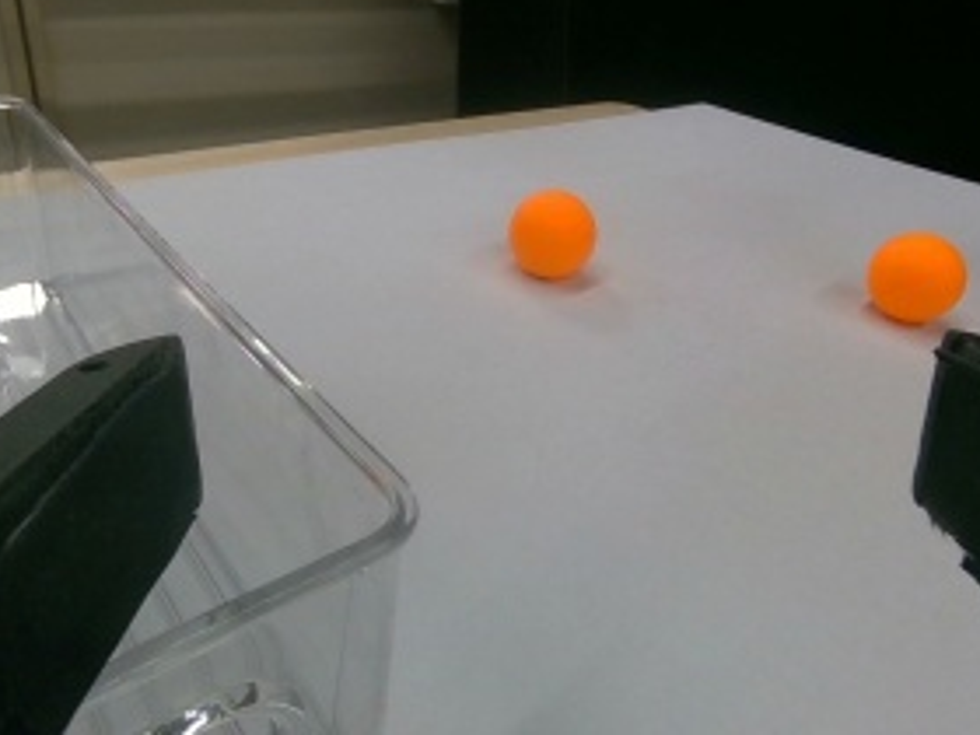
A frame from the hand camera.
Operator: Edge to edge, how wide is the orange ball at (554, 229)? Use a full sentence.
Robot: To grasp the orange ball at (554, 229), the gripper must open about 3.9 centimetres.
